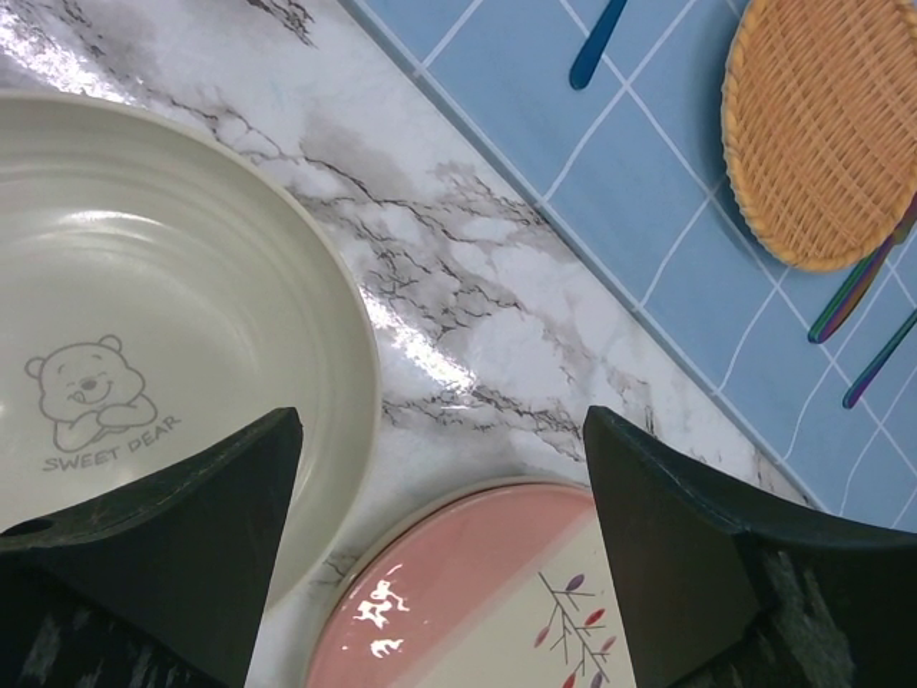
<question>Along the approach axis only, how far from the fingertips to the plate at (179, 304)? In centimeters, please. A rough figure will do. Number only.</question>
<answer>7</answer>
<question>Estimate how far the plate at (179, 304) sits to the left or right of the gripper tips. In centimeters, please. A rough figure will do. Number only. Count left as positive.</question>
<answer>+10</answer>
